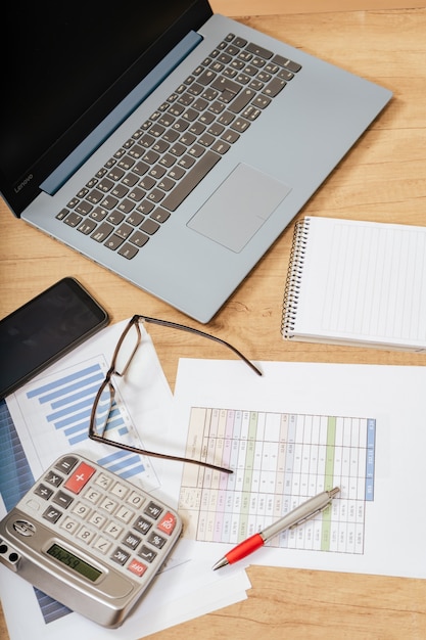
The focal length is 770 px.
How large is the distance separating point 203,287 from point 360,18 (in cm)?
46

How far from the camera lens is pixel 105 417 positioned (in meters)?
0.84

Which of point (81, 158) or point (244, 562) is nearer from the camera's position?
point (244, 562)

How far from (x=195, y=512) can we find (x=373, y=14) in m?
0.69

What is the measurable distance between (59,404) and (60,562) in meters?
0.18

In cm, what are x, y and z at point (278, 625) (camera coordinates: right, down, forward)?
(6, 29, 73)

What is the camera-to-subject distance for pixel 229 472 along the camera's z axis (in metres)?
0.79

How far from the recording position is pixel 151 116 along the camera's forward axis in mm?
949

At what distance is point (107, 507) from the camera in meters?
0.77

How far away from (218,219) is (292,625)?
1.44 feet

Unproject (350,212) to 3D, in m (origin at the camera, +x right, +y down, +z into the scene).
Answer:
(0.16, -0.13, 0.90)

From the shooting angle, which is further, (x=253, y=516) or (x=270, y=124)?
(x=270, y=124)

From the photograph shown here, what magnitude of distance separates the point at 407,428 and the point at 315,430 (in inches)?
3.7

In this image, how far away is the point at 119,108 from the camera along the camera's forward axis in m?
0.94

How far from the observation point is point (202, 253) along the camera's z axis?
0.87 metres

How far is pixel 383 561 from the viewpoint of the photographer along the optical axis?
74 centimetres

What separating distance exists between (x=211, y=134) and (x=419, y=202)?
26 cm

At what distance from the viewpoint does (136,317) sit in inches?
33.9

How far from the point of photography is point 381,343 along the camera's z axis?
32.2 inches

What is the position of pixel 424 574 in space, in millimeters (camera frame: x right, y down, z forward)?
(201, 241, 732)

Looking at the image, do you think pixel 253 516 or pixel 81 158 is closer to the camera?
pixel 253 516
